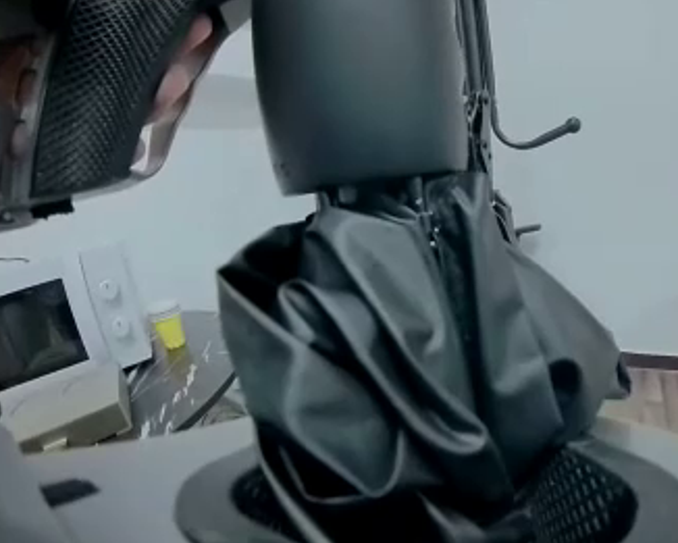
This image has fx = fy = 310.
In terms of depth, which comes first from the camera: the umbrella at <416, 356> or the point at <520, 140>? umbrella at <416, 356>
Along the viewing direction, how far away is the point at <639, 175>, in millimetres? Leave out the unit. 854
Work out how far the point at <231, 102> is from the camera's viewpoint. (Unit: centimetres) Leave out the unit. 120.6
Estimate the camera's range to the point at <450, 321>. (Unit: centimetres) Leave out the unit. 7.0
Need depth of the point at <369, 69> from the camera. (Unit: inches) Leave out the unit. 2.8
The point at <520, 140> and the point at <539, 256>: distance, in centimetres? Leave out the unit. 56.9
